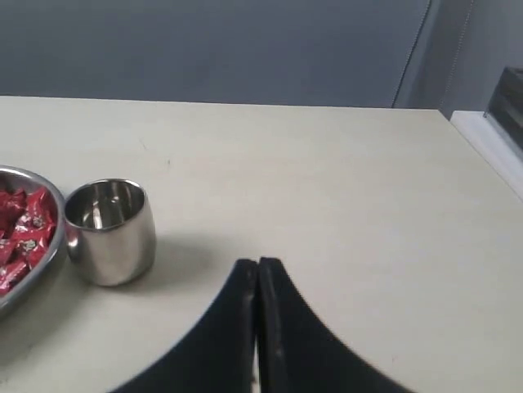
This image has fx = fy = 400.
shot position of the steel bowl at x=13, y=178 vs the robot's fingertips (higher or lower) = Higher.
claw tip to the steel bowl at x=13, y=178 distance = 404 millimeters.
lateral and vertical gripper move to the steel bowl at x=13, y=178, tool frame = Left 256 millimeters; down 77 millimeters.
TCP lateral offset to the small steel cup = Left 107 millimeters.
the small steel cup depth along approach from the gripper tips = 188 millimeters.
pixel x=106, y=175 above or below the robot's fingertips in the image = Above.
